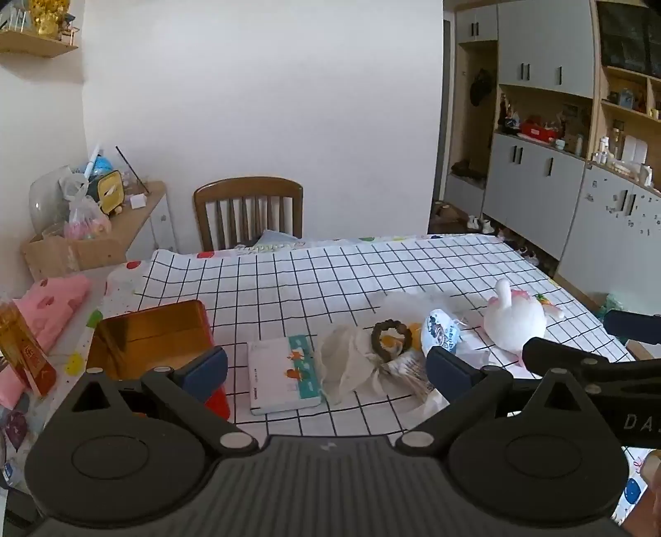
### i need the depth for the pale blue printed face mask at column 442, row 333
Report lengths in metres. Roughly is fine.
0.39 m

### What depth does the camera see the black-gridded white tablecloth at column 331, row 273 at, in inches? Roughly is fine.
24 in

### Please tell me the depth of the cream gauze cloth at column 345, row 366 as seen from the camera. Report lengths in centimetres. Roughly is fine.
37 cm

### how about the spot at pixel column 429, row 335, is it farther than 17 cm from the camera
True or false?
True

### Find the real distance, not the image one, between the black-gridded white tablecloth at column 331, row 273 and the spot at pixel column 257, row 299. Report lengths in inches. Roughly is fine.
6 in

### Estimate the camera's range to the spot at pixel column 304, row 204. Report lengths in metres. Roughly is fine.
1.36 m

